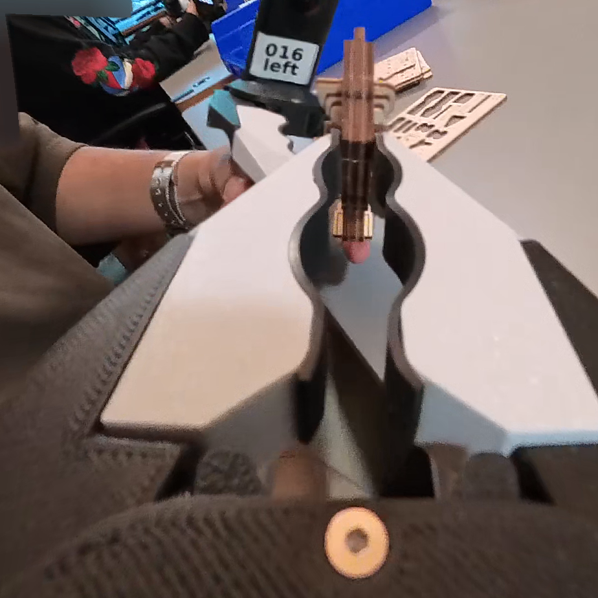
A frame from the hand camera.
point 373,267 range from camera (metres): 0.315
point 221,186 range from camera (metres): 0.336
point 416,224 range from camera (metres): 0.096
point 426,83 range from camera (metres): 0.471
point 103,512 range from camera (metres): 0.065
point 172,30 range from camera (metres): 1.178
